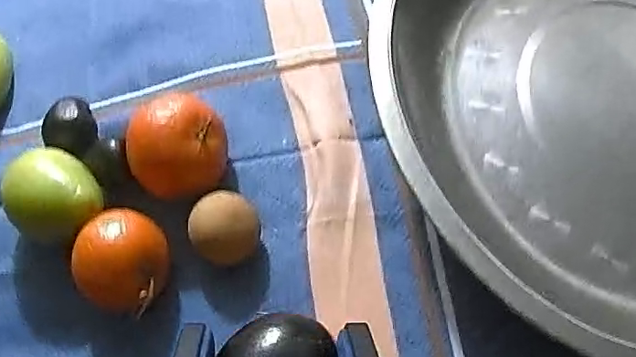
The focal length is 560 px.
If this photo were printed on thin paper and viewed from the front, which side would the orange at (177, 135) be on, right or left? left
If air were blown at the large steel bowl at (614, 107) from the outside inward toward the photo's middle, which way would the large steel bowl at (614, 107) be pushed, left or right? left
